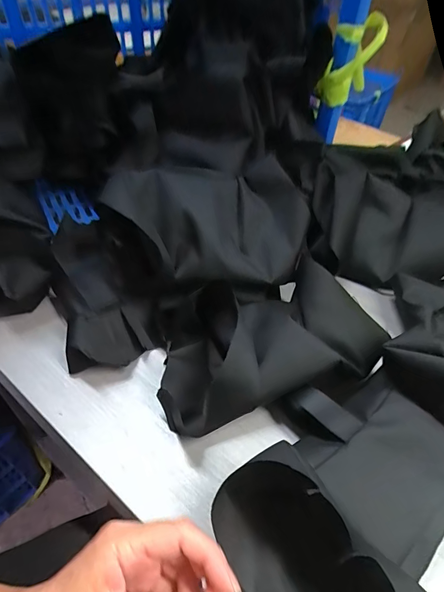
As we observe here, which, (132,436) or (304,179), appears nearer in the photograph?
(132,436)

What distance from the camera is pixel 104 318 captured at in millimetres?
414

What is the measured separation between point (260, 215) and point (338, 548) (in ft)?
1.12

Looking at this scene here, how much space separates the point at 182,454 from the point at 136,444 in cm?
4.5

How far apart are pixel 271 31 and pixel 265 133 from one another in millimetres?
140

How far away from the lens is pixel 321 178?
1.730ft

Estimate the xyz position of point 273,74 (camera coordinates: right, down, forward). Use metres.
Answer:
(0.069, -0.297, 0.516)

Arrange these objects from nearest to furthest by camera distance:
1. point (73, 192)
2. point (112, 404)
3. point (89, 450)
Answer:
point (89, 450) < point (112, 404) < point (73, 192)

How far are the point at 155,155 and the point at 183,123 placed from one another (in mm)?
61

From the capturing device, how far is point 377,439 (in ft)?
1.02

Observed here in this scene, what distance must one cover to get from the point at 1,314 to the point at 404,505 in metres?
0.46

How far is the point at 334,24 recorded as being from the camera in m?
0.55

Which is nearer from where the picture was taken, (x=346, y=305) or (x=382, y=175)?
(x=346, y=305)

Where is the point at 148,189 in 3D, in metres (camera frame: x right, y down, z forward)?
(-0.083, -0.120, 0.423)

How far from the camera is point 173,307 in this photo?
41.4 cm

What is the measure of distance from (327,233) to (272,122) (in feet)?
0.59

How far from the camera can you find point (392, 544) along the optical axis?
0.907 ft

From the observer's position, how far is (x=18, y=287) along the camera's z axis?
418mm

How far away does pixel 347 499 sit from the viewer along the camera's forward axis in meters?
0.29

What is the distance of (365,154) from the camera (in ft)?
1.80

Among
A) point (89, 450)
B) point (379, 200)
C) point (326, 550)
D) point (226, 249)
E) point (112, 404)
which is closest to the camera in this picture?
point (326, 550)

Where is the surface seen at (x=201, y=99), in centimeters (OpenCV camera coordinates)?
(-2.8, -27.3, 53.2)

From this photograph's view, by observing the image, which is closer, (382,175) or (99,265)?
(99,265)
